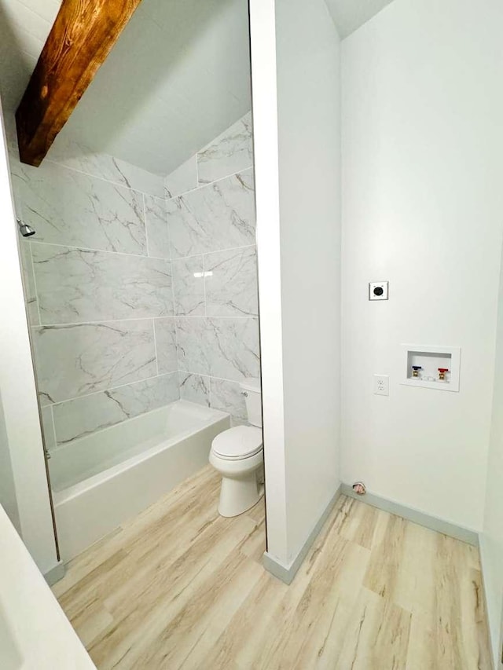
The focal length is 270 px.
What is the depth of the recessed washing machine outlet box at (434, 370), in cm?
143.1
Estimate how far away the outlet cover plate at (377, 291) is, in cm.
150.7
